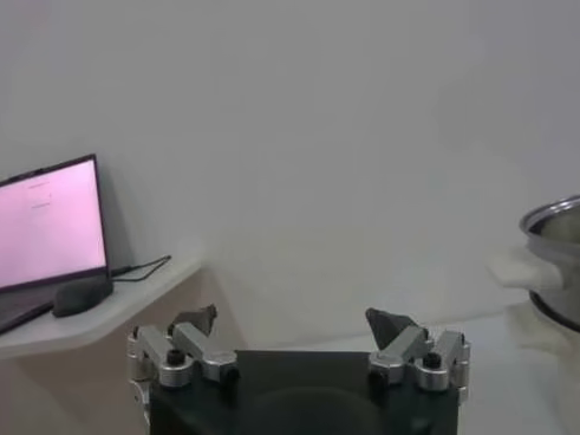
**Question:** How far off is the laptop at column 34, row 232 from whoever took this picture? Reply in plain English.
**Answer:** In camera coordinates, the laptop at column 34, row 232 has a depth of 78.4 cm.

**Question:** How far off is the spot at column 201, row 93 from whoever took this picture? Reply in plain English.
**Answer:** In camera coordinates, the spot at column 201, row 93 has a depth of 72.4 cm.

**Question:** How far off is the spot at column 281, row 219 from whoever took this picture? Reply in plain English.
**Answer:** In camera coordinates, the spot at column 281, row 219 has a depth of 72.8 cm.

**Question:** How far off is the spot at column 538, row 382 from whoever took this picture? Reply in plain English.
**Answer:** In camera coordinates, the spot at column 538, row 382 has a depth of 49.0 cm.

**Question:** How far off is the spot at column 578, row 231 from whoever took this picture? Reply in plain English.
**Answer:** In camera coordinates, the spot at column 578, row 231 has a depth of 43.7 cm.

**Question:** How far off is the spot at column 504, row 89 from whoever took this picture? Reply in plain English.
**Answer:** In camera coordinates, the spot at column 504, row 89 has a depth of 62.5 cm.

